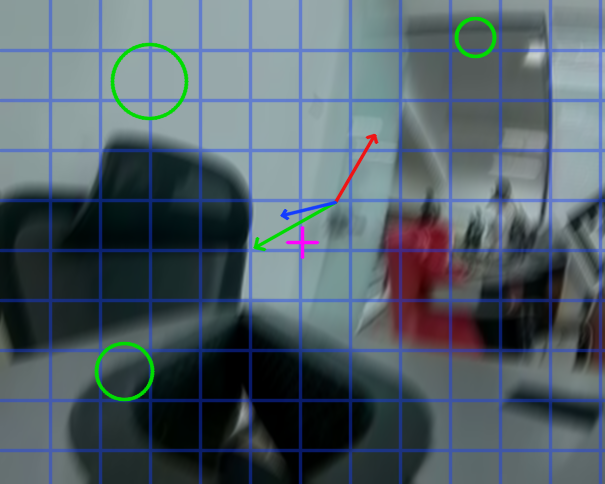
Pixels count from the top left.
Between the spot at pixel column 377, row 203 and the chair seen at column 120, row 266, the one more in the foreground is the chair seen at column 120, row 266.
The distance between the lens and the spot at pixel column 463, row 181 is 693.5 cm.
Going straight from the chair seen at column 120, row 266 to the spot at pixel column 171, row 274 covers 11.3 cm.
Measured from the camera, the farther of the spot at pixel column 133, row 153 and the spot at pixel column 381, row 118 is the spot at pixel column 381, row 118.
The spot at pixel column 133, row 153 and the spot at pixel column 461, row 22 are 212.7 cm apart.
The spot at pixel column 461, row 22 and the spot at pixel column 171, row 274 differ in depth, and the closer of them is the spot at pixel column 171, row 274.
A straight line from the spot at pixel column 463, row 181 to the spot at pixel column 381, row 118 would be 639.7 cm long.
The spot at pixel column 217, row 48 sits 58.6 cm from the camera.
